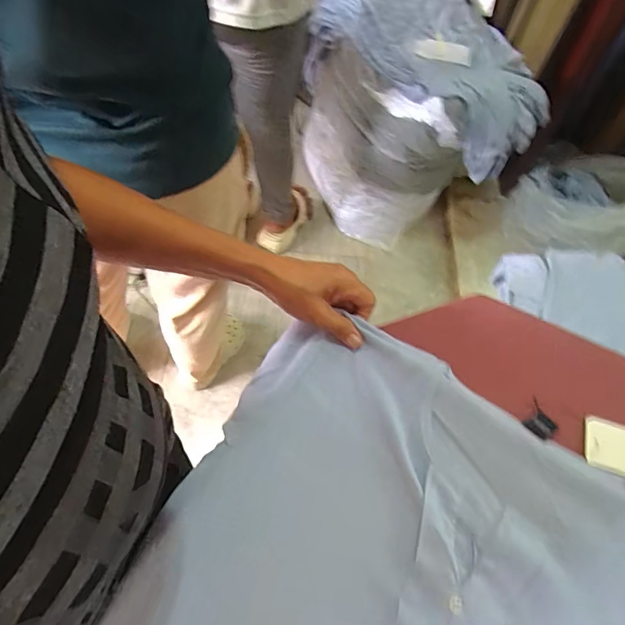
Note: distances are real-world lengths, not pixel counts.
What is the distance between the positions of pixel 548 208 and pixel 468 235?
28.1 centimetres

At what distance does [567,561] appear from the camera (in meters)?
0.36

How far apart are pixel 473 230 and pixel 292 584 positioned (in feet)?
4.69

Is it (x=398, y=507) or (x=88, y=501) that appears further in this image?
(x=398, y=507)

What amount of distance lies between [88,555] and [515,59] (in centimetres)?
141.2

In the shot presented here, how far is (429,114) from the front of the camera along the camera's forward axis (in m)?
1.11

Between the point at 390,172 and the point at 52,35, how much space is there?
3.636 ft

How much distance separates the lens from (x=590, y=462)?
409 mm

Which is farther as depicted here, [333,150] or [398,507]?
[333,150]

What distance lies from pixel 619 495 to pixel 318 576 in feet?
0.91

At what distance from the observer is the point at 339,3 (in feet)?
3.77

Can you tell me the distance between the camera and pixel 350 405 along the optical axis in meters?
0.42

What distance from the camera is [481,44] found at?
3.677 ft

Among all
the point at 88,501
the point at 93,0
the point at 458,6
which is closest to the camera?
the point at 88,501

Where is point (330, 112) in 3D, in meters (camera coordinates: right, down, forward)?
(0.067, -0.655, 1.439)

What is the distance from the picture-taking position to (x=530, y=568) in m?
0.36

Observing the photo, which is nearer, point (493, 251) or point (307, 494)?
point (307, 494)

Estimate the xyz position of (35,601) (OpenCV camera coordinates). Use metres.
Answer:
(-0.112, 0.118, 0.199)

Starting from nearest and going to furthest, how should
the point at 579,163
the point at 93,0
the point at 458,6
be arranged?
the point at 93,0
the point at 458,6
the point at 579,163

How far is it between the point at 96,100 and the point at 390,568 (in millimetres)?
514

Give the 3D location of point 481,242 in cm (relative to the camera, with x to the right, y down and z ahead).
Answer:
(60.5, -25.0, 152.3)

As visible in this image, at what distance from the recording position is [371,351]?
1.485 feet

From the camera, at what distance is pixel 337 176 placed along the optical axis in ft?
4.88
